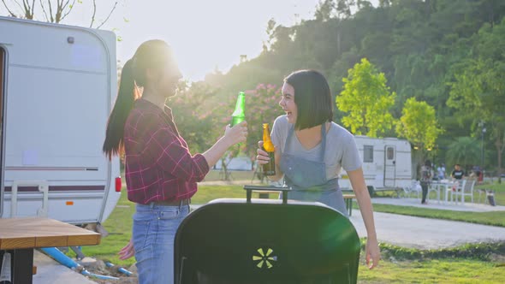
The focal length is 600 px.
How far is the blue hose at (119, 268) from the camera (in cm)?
666.8
